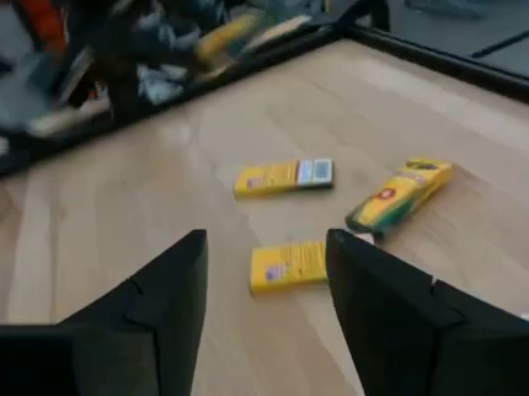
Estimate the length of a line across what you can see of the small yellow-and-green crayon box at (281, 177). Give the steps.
Actual size: about 9.6 cm
Edges: (235, 183), (332, 171)
Apparent size = sqrt((332 - 235)^2 + (183 - 171)^2) = 98 px
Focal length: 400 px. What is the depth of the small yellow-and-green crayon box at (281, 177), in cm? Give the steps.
Depth = focal length * actual size / apparent size = 400 * 9.6 / 98 = 39.2 cm
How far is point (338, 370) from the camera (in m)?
0.241
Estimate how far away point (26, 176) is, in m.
0.573
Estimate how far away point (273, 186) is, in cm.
38.7
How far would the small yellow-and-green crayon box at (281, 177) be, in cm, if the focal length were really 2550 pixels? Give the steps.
Depth = focal length * actual size / apparent size = 2550 * 9.6 / 98 = 249.8 cm
